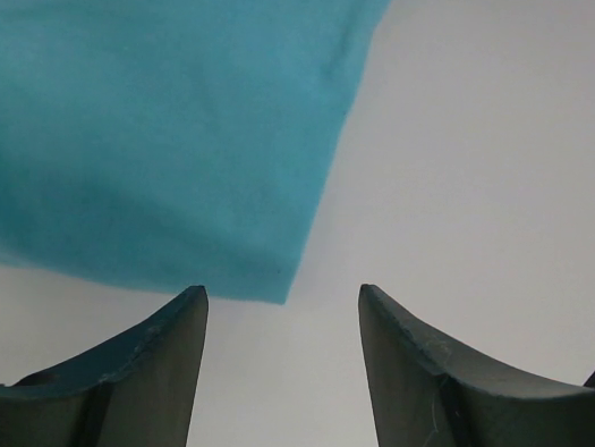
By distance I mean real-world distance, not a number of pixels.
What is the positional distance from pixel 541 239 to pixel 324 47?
0.152 m

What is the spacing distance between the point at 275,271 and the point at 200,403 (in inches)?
3.46

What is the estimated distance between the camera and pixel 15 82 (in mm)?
181

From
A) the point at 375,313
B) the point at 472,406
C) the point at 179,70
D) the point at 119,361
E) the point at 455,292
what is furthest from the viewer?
the point at 455,292

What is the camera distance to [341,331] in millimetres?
229

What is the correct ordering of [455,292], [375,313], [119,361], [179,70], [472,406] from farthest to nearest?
1. [455,292]
2. [179,70]
3. [375,313]
4. [119,361]
5. [472,406]

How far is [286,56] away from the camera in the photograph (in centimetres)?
18.9

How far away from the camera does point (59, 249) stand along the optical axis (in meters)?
0.203

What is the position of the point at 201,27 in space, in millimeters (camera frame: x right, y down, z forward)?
(-40, -83, 185)

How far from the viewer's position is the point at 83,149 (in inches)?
7.54

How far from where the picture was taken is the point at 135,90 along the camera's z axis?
0.618ft

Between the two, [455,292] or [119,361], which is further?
[455,292]

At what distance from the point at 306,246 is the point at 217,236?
4.4 centimetres

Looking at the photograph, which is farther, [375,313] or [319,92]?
[319,92]

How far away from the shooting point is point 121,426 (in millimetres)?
70

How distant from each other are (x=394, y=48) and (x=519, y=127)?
7.6 cm

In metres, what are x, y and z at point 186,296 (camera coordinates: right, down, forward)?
(-0.033, 0.022, 0.129)

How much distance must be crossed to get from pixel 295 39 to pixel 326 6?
18 millimetres

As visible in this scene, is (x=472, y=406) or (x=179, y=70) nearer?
(x=472, y=406)

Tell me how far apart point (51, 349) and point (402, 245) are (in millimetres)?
190

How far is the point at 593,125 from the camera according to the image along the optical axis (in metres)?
0.220

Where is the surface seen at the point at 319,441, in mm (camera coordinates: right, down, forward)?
(13, 129, 247)

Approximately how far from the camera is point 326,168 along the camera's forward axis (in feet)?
0.667
